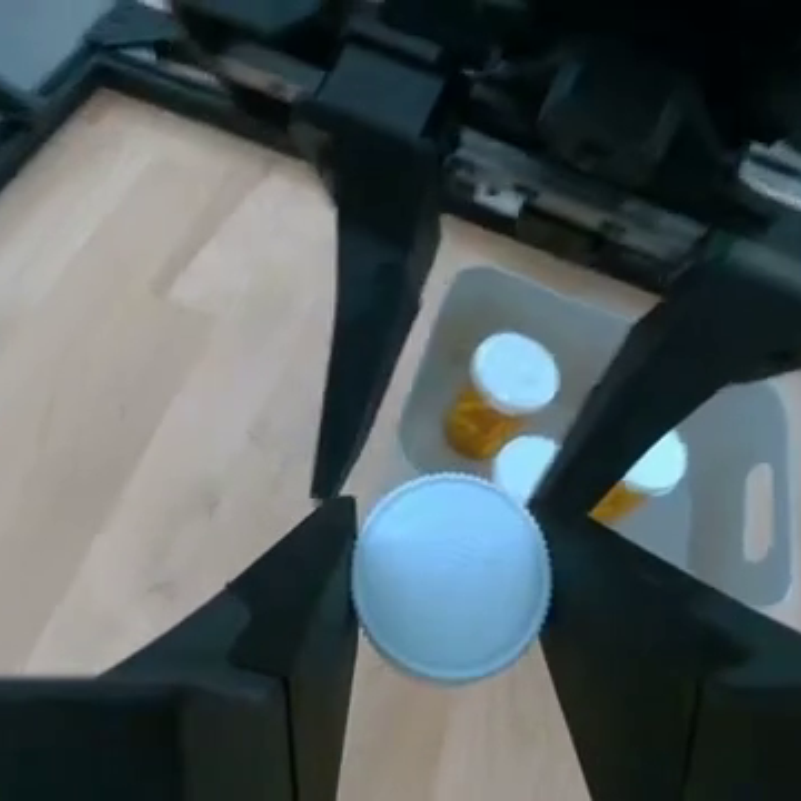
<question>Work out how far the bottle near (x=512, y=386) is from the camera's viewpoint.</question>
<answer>around 0.360 metres</answer>
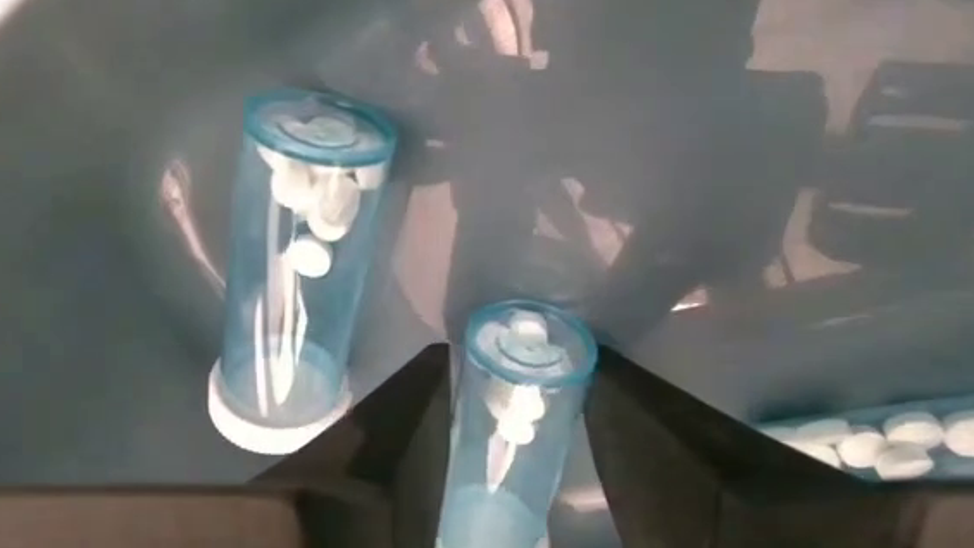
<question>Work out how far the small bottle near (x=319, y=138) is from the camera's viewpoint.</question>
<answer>around 0.084 metres</answer>
